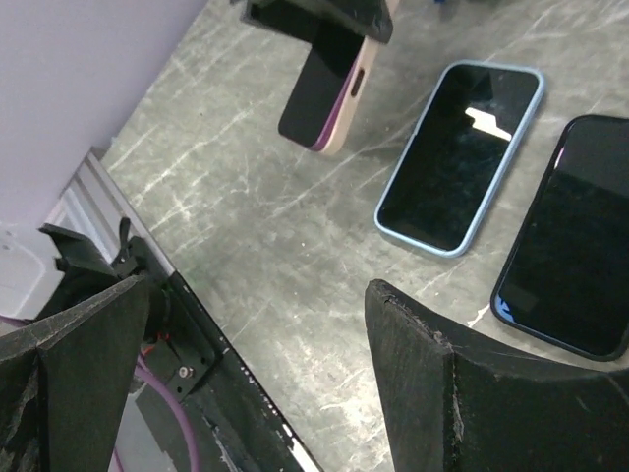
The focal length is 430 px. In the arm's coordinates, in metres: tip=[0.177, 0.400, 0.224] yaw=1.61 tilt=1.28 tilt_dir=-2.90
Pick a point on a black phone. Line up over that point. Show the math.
Black phone: at (591, 236)
Going straight down, the gripper lands at: (426, 339)
Error right in the picture ≈ 0.109 m
Error up in the picture ≈ 0.056 m
Picture right, in the arm's axes = (cos(yaw), sin(yaw)) = (cos(1.61), sin(1.61)) = (-0.039, 0.999)
Picture up, in the arm's axes = (-sin(yaw), cos(yaw)) = (-0.999, -0.039)
Move = error right × picture right + error up × picture up = 0.109 × (-0.039, 0.999) + 0.056 × (-0.999, -0.039) = (-0.060, 0.107) m
Target = tip + move = (0.177, 0.400) + (-0.060, 0.107) = (0.117, 0.507) m
Length of the move = √((-0.060)² + 0.107²) = 0.123 m
Lined up before moving (within 0.02 m)? 0.123 ≥ 0.02, so no
